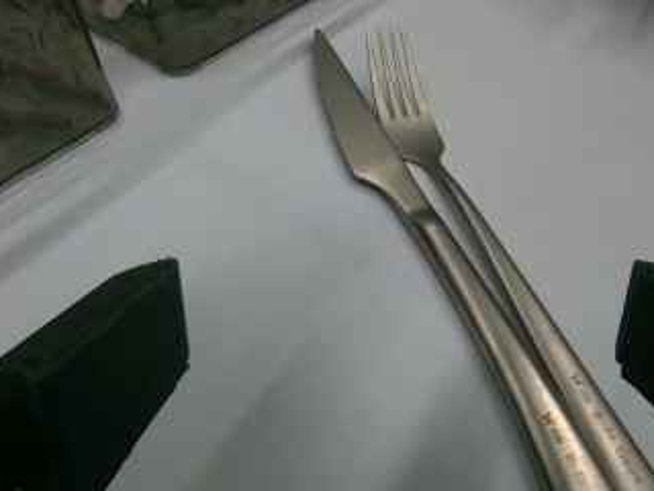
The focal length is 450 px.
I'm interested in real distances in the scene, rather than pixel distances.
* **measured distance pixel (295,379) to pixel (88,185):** 10.5 centimeters
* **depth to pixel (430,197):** 16.7 centimeters
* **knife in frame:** yes
